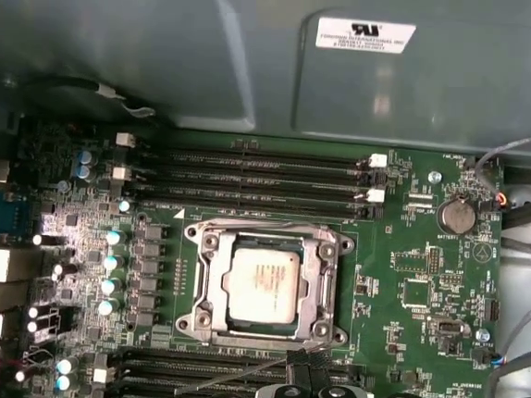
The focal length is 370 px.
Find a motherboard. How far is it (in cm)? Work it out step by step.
Position in the image: (206, 254)
Opposite edges: (29, 280), (496, 295)
Size in pixels = sqrt((496 - 29)^2 + (295 - 280)^2) = 467 px
Actual size ≈ 28.6 cm
Depth = focal length * actual size / size in pixels = 370 * 28.6 / 467 = 22.7 cm
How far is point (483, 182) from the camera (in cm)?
21.2
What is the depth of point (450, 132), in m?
0.201
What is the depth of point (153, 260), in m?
0.219
